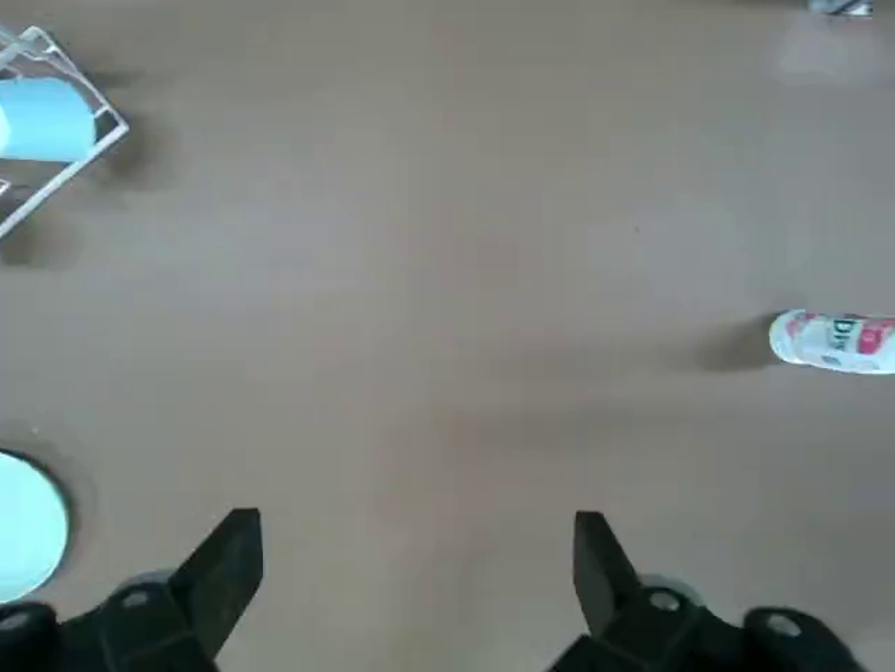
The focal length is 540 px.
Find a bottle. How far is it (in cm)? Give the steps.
Location: (838, 340)
Edge pixels: (830, 369), (834, 316)
Size in pixels = sqrt((834 - 830)^2 + (369 - 316)^2) = 53 px
True size ≈ 5.9 cm
Distance from the camera = focal length * true size / size in pixels = 540 * 5.9 / 53 = 60.1 cm
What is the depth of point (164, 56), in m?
0.605
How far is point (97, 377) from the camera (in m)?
0.634
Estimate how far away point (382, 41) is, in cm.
61.7
